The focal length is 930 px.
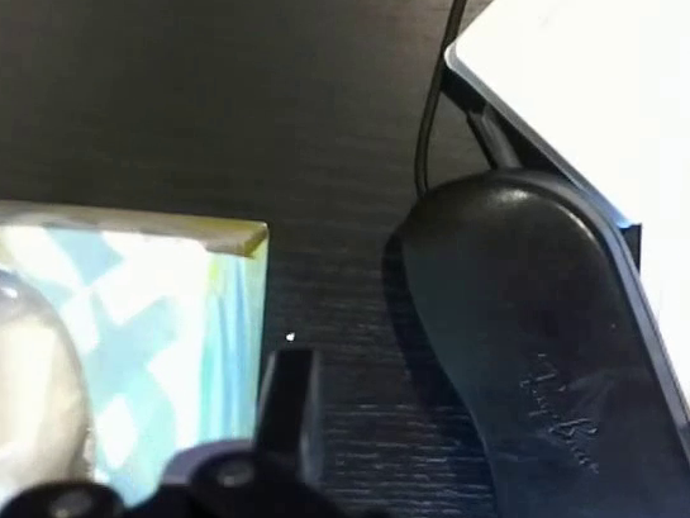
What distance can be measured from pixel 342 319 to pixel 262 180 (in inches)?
2.39

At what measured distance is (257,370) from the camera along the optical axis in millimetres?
343

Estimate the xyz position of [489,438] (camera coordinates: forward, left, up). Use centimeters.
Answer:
(31.8, -5.0, -6.3)

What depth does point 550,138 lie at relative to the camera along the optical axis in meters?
0.335

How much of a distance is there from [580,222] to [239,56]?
0.141 meters

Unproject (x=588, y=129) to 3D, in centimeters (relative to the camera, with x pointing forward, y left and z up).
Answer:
(34.0, -9.0, 4.8)

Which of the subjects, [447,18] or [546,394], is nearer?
[546,394]

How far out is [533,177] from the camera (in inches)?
12.22

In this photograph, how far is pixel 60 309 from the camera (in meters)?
0.226

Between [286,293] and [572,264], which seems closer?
[572,264]

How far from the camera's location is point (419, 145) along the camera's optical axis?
0.349 meters

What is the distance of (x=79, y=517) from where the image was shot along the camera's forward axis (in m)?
0.106

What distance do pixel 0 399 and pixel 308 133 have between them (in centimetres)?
16.1

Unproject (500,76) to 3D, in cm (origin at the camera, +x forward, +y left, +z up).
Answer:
(33.9, -5.7, 6.6)

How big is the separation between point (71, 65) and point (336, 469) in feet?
0.596

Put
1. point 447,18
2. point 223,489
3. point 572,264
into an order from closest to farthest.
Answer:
point 223,489, point 572,264, point 447,18

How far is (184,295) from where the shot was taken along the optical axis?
226 millimetres

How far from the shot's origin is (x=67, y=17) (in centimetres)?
35.1

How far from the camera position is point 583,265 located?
0.984ft

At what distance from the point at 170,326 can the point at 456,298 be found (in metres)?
0.120

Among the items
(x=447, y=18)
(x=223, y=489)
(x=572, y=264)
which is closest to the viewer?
(x=223, y=489)

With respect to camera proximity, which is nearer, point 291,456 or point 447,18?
point 291,456

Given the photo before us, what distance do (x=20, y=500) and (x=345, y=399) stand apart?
253 millimetres
